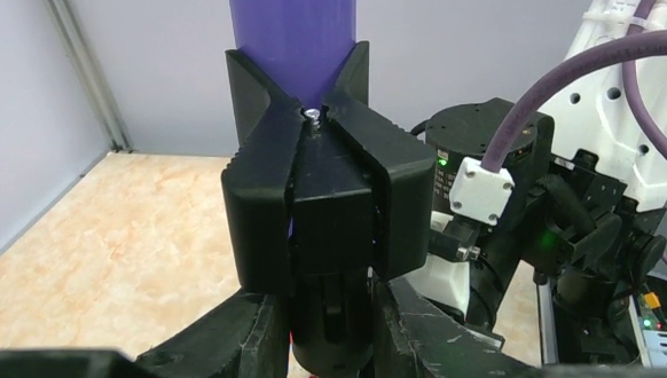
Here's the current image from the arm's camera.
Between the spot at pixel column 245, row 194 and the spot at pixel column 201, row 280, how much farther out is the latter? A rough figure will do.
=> 51 cm.
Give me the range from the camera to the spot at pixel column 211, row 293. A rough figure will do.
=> 58 cm.
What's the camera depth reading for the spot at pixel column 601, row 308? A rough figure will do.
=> 46 cm.
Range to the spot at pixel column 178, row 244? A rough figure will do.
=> 66 cm.
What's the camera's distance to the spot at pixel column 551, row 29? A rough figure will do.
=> 64 cm.
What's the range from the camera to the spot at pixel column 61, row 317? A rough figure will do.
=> 58 cm.
